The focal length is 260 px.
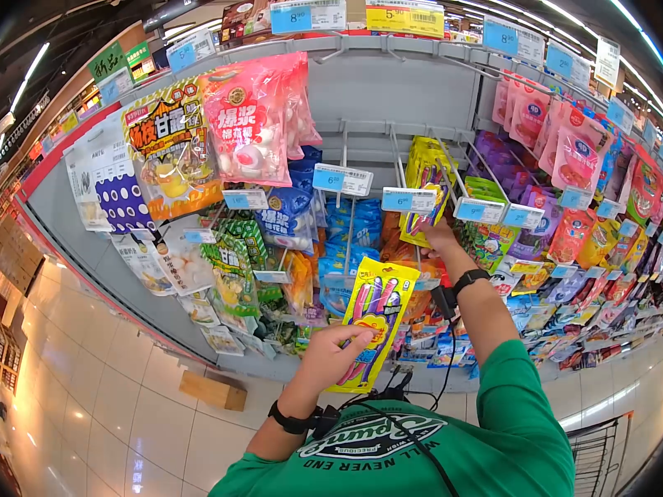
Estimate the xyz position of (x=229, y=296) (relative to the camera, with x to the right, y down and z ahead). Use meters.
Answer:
(-0.280, 0.132, 0.653)

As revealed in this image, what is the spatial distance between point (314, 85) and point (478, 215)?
1.743ft

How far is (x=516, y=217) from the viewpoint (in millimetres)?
341

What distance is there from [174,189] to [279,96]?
0.262 meters

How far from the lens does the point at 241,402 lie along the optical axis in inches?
50.54

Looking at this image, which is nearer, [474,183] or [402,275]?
[402,275]

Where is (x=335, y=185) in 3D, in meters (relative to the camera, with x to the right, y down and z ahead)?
(0.006, -0.092, 0.367)

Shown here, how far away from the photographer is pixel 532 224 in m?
0.340

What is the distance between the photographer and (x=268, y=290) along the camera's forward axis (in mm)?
691

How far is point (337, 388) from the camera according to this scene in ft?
1.304

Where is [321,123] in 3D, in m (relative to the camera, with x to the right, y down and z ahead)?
(-0.026, -0.343, 0.638)

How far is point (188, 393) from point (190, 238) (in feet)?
4.486

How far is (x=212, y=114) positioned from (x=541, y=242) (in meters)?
0.700

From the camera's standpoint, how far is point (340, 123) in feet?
2.113

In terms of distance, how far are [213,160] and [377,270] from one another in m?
0.356

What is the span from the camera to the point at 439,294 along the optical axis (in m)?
0.461

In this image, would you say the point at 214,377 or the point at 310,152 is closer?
the point at 310,152

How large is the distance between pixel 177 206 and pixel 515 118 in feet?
2.481

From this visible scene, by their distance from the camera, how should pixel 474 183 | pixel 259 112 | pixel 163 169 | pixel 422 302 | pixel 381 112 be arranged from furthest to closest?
pixel 422 302 → pixel 381 112 → pixel 474 183 → pixel 163 169 → pixel 259 112

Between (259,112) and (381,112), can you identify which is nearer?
(259,112)

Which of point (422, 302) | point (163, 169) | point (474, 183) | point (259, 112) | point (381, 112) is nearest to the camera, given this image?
point (259, 112)

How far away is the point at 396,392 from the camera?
23.18 inches

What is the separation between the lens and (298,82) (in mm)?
394
